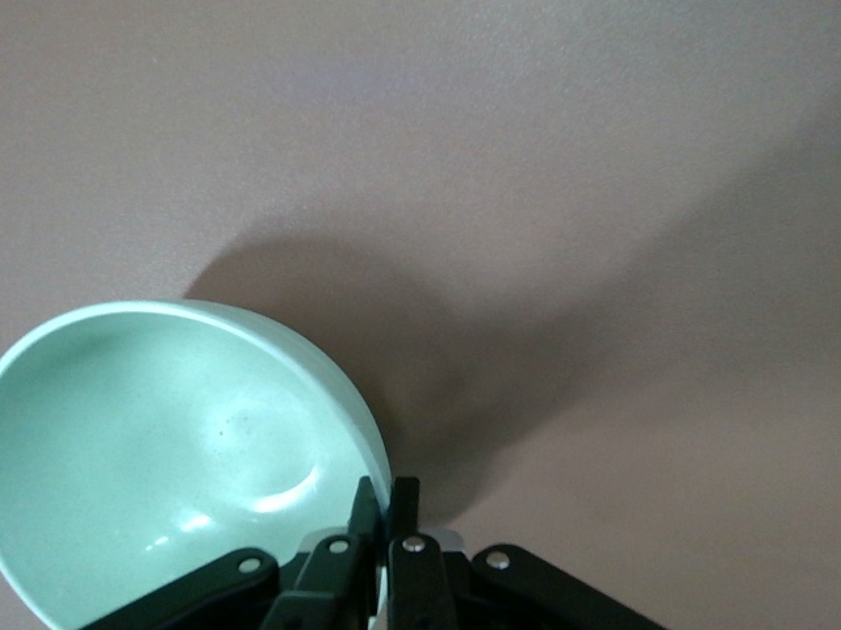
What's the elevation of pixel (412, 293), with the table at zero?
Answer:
roughly 0 mm
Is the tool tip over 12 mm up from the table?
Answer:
yep
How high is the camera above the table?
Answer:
roughly 167 mm
